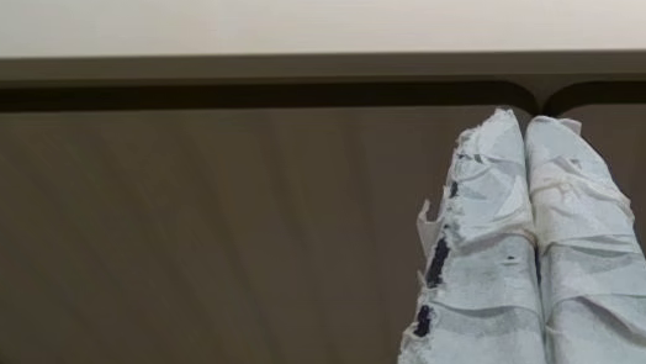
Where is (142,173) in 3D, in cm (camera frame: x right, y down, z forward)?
(-9.5, -0.5, 45.7)

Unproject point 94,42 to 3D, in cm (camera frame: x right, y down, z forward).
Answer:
(-10.3, -6.4, 39.5)

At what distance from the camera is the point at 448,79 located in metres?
0.386

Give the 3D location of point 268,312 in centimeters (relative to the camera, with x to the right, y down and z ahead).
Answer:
(-3.7, 9.4, 59.4)

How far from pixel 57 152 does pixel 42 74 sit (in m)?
0.059

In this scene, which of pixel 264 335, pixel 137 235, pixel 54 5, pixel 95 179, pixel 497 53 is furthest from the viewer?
pixel 264 335

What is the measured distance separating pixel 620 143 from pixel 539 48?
8.2cm

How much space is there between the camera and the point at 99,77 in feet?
1.314

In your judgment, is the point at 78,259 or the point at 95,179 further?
the point at 78,259

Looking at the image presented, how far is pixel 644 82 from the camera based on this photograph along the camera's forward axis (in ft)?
1.239

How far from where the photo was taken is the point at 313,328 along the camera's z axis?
61.0 centimetres

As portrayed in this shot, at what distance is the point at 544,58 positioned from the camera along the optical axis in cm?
36.2

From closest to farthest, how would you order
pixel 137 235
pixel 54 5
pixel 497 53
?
pixel 497 53 < pixel 54 5 < pixel 137 235

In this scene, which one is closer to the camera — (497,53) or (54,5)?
(497,53)

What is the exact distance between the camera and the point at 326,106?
398 mm

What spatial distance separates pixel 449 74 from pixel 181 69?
124mm

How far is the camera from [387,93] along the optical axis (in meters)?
0.394

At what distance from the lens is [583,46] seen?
14.04 inches

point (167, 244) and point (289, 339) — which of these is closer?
point (167, 244)

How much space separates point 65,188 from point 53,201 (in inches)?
0.74

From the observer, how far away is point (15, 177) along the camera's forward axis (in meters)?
0.472

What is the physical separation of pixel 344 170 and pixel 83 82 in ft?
0.443
